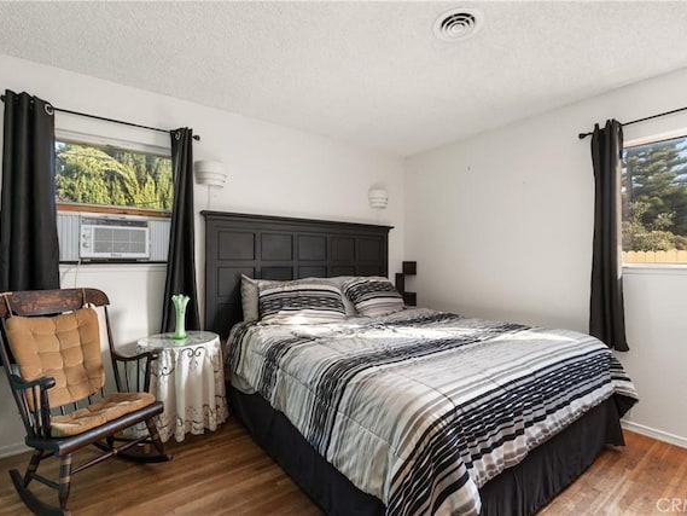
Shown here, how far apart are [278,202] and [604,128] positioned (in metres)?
2.73

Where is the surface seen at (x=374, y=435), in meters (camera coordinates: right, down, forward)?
(0.13, 0.71, 1.43)

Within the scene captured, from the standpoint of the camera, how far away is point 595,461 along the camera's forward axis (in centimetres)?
219

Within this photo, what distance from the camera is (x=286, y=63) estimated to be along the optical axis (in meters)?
2.38

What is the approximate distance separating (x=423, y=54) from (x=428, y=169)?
6.42 feet

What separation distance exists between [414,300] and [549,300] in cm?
150

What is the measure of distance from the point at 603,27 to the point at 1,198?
363cm

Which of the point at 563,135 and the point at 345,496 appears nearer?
the point at 345,496

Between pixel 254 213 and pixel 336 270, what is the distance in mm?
1017

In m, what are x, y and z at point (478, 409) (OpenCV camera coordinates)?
(0.55, 0.62, 1.45)

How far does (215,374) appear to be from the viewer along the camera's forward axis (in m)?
2.52

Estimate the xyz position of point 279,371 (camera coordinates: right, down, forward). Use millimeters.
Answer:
(-375, 668, 2114)

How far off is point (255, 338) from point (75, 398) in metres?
1.05

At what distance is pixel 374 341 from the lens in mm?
2220

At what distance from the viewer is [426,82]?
2598mm

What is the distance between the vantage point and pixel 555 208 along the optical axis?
300 centimetres

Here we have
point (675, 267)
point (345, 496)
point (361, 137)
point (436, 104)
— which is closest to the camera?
point (345, 496)

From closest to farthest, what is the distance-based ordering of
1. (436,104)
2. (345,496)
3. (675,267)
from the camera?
(345,496) → (675,267) → (436,104)

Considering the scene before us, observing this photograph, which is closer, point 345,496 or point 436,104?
point 345,496

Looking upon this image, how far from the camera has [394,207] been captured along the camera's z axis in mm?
4362

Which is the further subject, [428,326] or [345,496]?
[428,326]

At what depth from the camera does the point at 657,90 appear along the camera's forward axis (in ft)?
8.12

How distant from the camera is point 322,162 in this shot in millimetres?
3752
